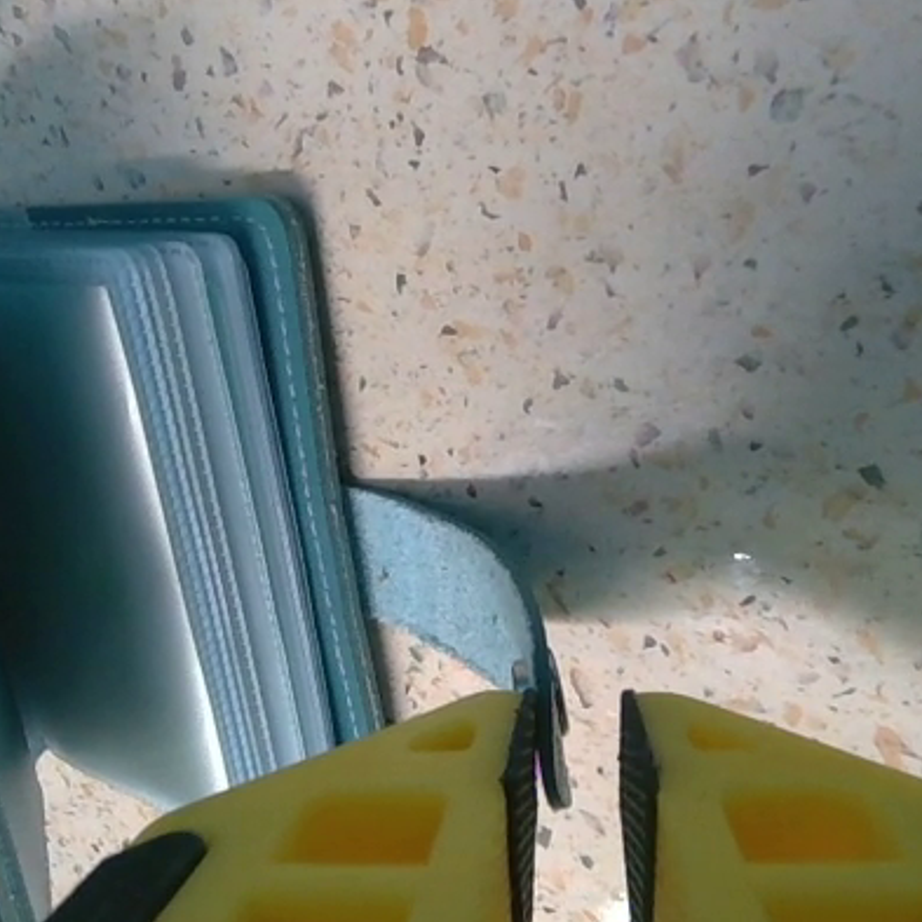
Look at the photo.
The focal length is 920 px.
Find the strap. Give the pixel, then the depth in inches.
(446, 573), 5.0 inches
